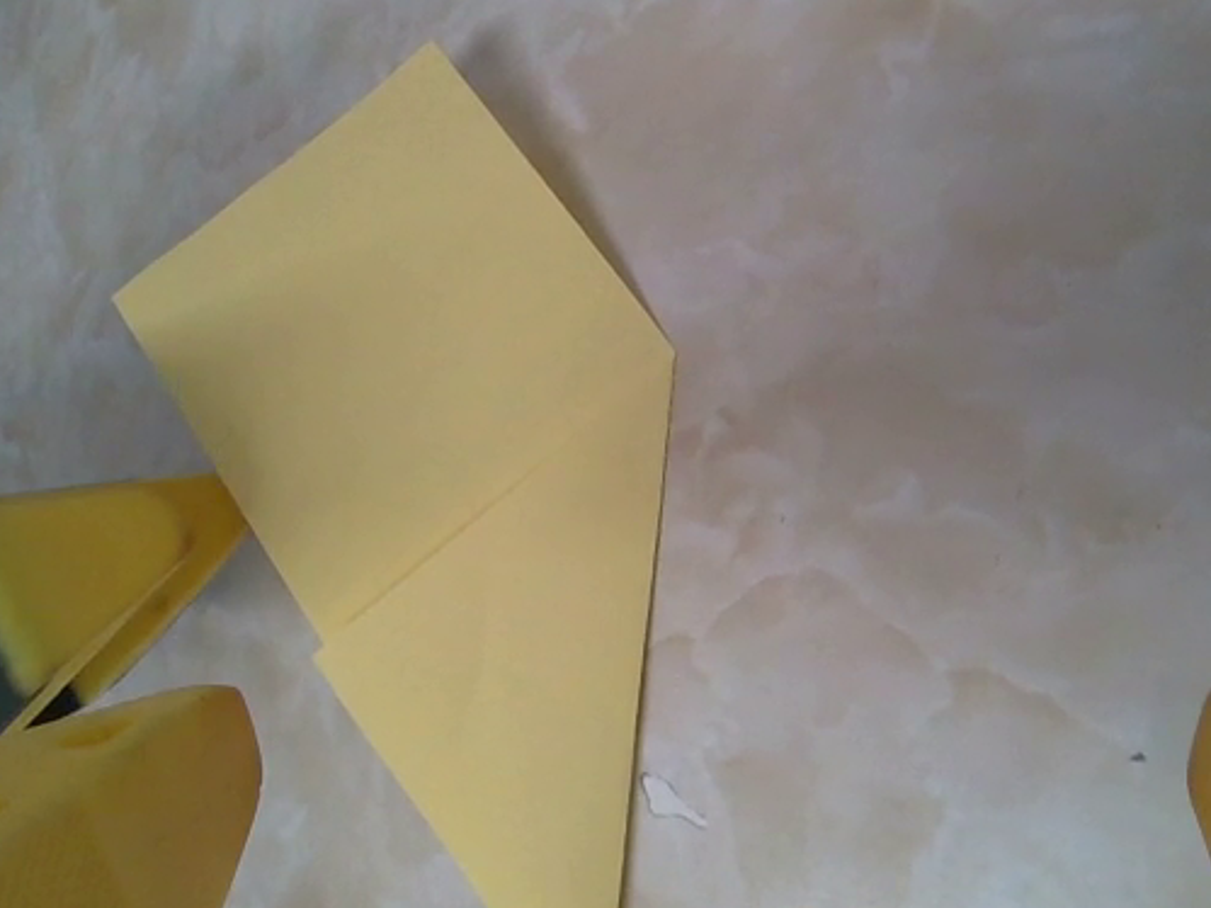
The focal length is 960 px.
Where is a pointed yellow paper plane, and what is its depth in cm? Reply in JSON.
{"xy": [416, 372], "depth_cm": 20.5}
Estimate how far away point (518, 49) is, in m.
0.234
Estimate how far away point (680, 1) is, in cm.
20.3
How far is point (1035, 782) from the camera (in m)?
0.140
